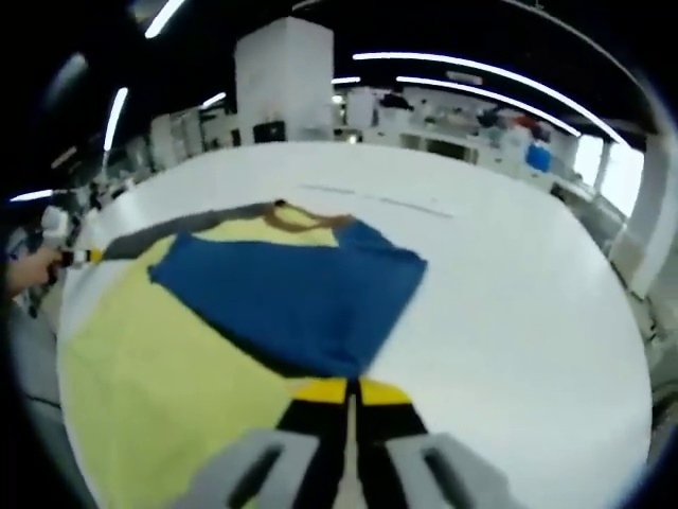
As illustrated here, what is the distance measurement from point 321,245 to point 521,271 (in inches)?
9.51

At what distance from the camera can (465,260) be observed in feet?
0.744

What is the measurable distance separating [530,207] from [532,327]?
42.9 cm

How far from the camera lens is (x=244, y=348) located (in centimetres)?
13.9

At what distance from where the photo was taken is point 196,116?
3535 millimetres

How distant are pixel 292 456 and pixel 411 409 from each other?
0.051 meters

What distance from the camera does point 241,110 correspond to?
2103 mm

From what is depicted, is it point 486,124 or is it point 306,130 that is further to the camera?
point 486,124

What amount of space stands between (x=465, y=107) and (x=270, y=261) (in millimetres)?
6591

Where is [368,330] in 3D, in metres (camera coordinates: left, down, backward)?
(-0.014, 0.039, -0.151)

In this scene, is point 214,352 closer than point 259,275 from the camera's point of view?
Yes

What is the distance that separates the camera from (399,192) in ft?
1.239

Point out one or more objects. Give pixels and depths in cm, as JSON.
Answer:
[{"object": "brown collar", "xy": [286, 218], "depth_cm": 28.4}, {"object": "table", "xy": [510, 296], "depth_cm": 18.3}, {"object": "blue panel", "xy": [292, 292], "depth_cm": 17.9}]

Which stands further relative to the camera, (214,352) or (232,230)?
(232,230)

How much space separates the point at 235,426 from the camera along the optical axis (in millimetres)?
93

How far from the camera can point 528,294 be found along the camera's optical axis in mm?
183

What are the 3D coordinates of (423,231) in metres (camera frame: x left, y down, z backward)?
(-0.097, -0.055, -0.272)

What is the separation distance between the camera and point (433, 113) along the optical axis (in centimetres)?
428.9
